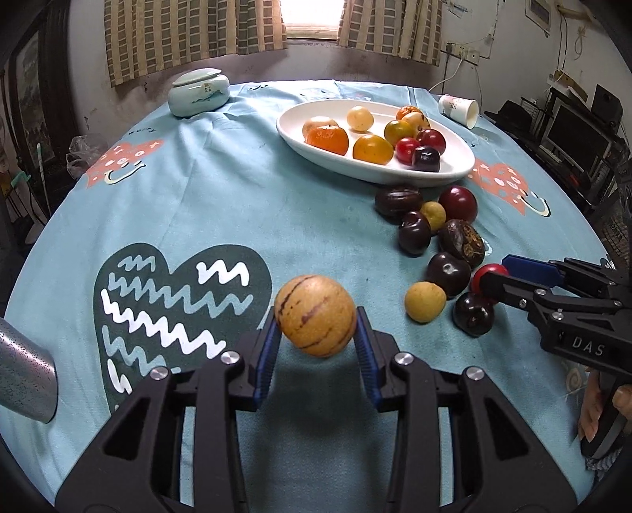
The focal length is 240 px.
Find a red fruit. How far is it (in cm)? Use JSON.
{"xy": [459, 203], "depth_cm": 18.4}
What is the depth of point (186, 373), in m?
0.071
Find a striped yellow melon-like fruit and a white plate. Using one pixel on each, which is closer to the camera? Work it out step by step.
Striped yellow melon-like fruit: pixel (315, 310), depth ≈ 9.6 cm
White plate: pixel (457, 161), depth ≈ 26.3 cm
Compare the depths: 9.6 < 26.3
Closer: striped yellow melon-like fruit
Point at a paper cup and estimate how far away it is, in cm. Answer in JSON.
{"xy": [459, 109], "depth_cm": 40.0}
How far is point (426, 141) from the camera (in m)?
0.254
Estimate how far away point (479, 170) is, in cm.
28.0
